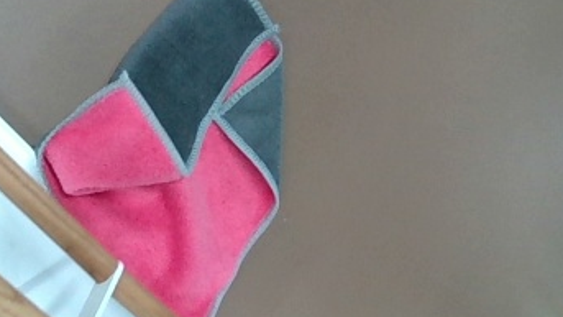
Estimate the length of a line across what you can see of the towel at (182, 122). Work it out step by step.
Physical size ≈ 15.8 cm
Endpoints: (120, 64), (275, 209)
Size in pixels = √((275 − 120)² + (209 − 64)²) = 212 px
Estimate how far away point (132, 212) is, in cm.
42.2
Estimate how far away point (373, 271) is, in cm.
53.3
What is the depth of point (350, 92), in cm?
51.6
